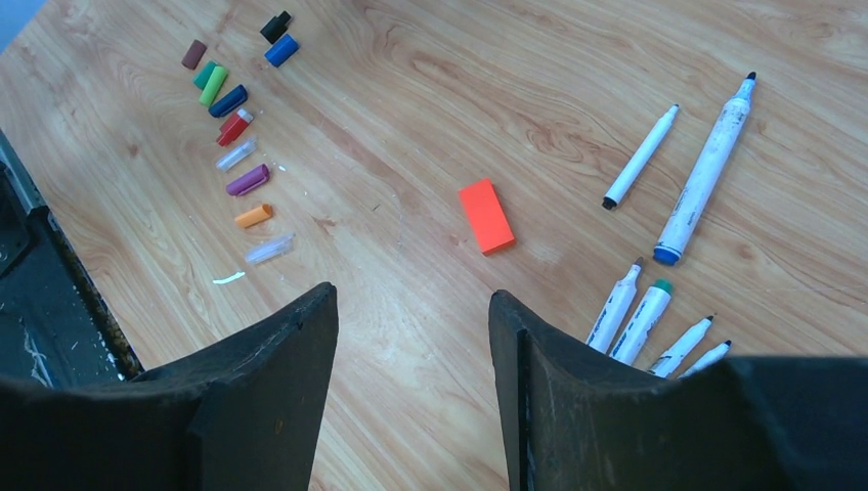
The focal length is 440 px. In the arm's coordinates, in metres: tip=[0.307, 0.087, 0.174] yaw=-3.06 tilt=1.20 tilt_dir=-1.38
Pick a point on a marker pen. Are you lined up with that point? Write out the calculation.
Marker pen: pixel (607, 324)
Going straight down, the gripper lands at: (486, 338)
Offset right in the image ≈ 0.077 m
Offset up in the image ≈ 0.005 m
Image right, in the arm's axes = (cos(yaw), sin(yaw)) = (cos(-3.06), sin(-3.06)) = (-0.997, -0.082)
Image up, in the arm's axes = (-sin(yaw), cos(yaw)) = (0.082, -0.997)
Move = offset right * image right + offset up * image up = 0.077 * (-0.997, -0.082) + 0.005 * (0.082, -0.997) = (-0.076, -0.011) m
New position = tip + move = (0.307, 0.087) + (-0.076, -0.011) = (0.231, 0.076) m
Distance to move = sqrt((-0.076)^2 + (-0.011)^2) = 0.077 m
Lined up (within 0.02 m)? 0.077 >= 0.02, so no
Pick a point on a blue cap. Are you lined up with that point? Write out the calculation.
Blue cap: pixel (285, 46)
Going straight down, the gripper lands at: (486, 338)
Offset right in the image ≈ -0.178 m
Offset up in the image ≈ 0.275 m
Image right, in the arm's axes = (cos(yaw), sin(yaw)) = (cos(-3.06), sin(-3.06)) = (-0.997, -0.082)
Image up, in the arm's axes = (-sin(yaw), cos(yaw)) = (0.082, -0.997)
Move = offset right * image right + offset up * image up = -0.178 * (-0.997, -0.082) + 0.275 * (0.082, -0.997) = (0.200, -0.260) m
New position = tip + move = (0.307, 0.087) + (0.200, -0.260) = (0.507, -0.173) m
Distance to move = sqrt(0.200^2 + (-0.260)^2) = 0.328 m
Lined up (within 0.02 m)? 0.328 >= 0.02, so no
